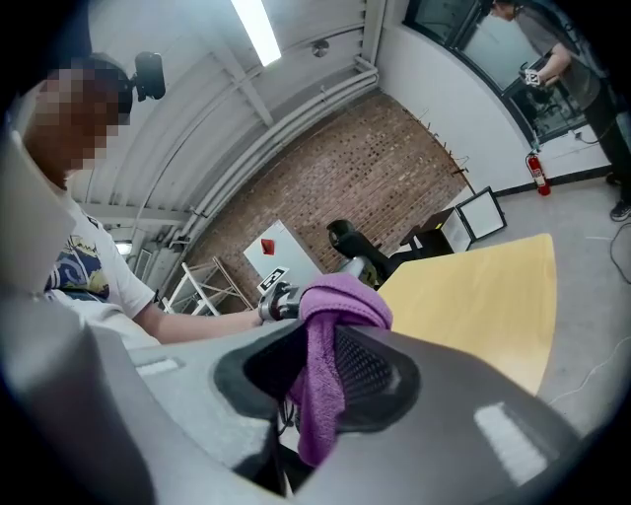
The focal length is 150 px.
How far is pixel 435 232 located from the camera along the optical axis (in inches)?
48.13

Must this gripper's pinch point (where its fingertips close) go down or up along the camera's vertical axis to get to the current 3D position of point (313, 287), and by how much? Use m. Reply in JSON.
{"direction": "up", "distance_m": 0.024}

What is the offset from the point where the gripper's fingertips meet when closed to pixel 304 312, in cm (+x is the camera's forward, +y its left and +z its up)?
(-0.1, 0.4, 0.8)

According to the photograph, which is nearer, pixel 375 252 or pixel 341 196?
pixel 375 252

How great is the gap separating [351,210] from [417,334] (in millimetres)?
1735

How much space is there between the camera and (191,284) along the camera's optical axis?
5.844 ft

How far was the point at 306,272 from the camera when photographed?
1.40 m

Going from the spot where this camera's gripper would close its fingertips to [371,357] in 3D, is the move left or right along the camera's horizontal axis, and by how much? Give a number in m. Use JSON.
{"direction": "right", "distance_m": 0.036}

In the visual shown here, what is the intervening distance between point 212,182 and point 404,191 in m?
2.79

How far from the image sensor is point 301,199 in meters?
1.93

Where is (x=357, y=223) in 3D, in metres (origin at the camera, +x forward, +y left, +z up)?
(1.873, -0.500, 0.351)

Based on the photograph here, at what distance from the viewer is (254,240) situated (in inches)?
80.39

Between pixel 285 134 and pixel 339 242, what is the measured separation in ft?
5.32

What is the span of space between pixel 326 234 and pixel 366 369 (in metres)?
1.88

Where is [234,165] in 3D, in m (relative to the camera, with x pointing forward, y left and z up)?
(1.554, 1.040, 1.054)

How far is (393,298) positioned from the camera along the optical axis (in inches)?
20.16

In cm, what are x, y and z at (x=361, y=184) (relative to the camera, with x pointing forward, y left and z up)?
(181.9, -55.8, 85.8)

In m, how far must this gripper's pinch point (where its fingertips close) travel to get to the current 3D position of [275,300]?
0.12

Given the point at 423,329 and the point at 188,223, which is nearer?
the point at 423,329

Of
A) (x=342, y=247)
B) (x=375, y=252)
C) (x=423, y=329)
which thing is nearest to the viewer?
(x=423, y=329)

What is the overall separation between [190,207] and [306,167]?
166.0 centimetres

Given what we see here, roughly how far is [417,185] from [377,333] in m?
2.31

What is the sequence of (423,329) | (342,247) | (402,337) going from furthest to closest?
(342,247)
(423,329)
(402,337)

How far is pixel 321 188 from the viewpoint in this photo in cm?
188.2

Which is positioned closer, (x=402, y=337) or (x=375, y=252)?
(x=402, y=337)

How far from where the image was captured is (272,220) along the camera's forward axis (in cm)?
199.0

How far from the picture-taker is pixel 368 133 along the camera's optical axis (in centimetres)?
173.6
